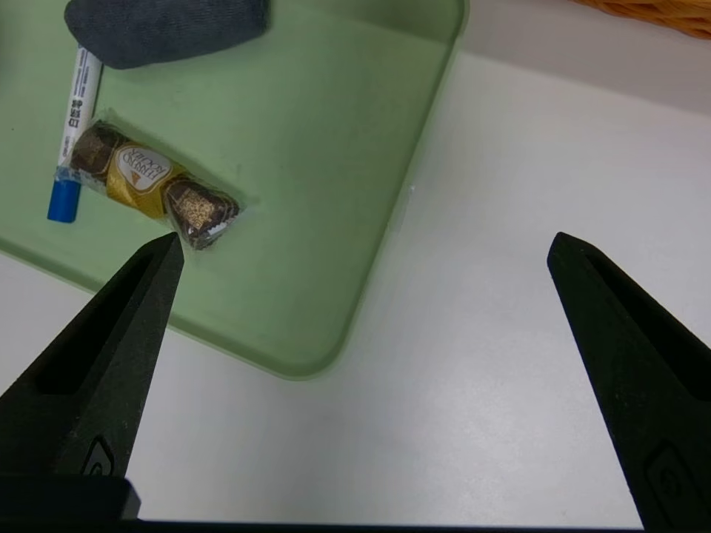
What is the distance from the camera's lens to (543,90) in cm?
29.0

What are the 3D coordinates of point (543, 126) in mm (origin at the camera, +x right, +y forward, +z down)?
(110, 290, -83)

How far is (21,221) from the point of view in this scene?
13.33 inches

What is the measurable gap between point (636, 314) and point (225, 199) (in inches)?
9.76

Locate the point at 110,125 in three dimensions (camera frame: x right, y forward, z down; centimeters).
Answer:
(-16.4, 31.1, -9.5)

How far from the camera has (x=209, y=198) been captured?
0.943 feet

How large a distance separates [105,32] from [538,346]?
0.319 m

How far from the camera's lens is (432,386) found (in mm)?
300

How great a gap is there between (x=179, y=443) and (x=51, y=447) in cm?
29.0

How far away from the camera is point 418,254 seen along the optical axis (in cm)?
30.1

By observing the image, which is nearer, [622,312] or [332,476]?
[622,312]

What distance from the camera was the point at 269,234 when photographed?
1.026 feet

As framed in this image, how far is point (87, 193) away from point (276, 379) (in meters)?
0.190

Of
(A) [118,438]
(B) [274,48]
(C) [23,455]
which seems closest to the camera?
(C) [23,455]

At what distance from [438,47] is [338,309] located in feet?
0.569

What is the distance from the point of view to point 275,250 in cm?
31.2

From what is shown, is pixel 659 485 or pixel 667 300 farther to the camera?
pixel 667 300

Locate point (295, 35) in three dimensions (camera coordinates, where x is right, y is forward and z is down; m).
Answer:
(-0.040, 0.310, -0.150)

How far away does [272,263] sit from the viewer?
313 mm

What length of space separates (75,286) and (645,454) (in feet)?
1.152

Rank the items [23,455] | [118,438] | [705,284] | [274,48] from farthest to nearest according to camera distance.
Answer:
[274,48] > [705,284] > [118,438] > [23,455]

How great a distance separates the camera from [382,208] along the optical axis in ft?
0.994
